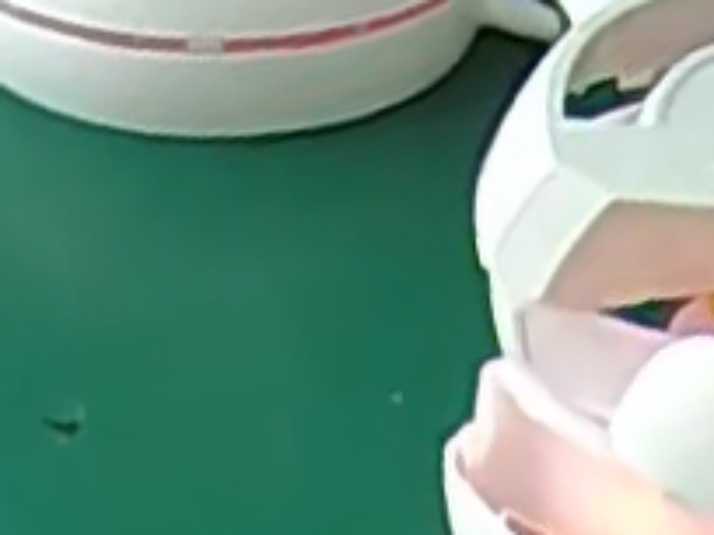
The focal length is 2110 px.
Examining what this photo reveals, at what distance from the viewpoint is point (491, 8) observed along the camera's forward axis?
56.7cm

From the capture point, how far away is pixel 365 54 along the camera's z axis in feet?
1.821

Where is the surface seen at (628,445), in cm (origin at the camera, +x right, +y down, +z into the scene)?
(4.6, 3.0, 35.6)

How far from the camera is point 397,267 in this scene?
48.7cm

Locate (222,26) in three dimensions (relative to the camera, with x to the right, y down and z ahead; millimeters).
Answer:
(-34, -62, 541)

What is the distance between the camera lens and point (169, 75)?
1.782 ft

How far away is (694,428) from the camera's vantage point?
1.122 ft

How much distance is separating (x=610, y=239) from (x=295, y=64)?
0.579 ft

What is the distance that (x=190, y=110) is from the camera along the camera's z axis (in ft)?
1.840

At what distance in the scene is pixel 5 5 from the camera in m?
0.538

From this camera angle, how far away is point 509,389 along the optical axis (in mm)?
387

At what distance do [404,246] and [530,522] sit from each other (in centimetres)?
12.1

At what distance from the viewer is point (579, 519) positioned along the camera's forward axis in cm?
37.7

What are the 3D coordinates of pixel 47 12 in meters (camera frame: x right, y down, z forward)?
(-0.077, -0.063, 0.527)
